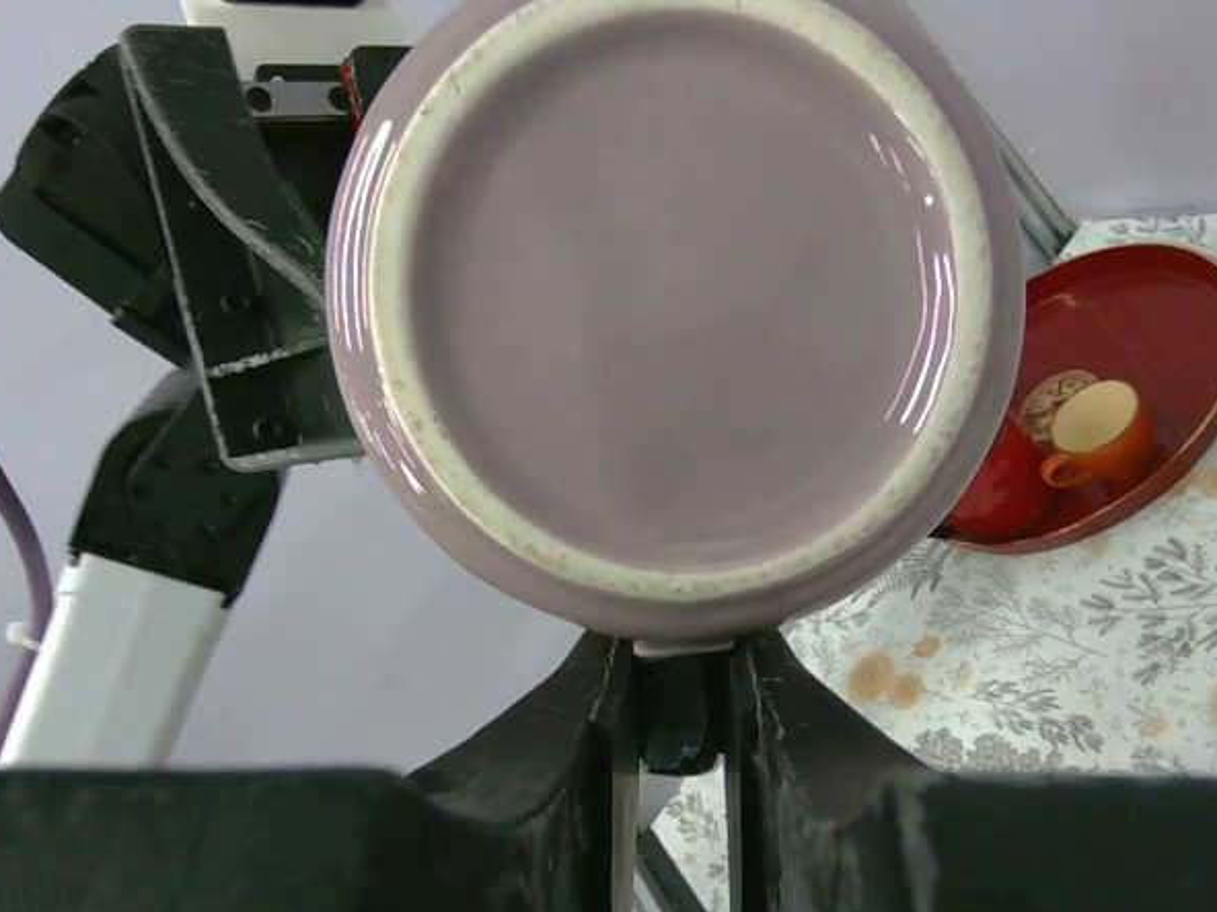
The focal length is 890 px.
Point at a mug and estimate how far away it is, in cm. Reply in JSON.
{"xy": [1004, 504], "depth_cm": 65.1}
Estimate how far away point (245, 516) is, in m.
0.311
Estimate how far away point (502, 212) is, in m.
0.101
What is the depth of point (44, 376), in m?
0.627
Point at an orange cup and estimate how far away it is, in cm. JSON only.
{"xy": [1100, 430], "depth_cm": 60.6}
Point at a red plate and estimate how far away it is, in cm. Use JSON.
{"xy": [1137, 319], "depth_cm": 71.9}
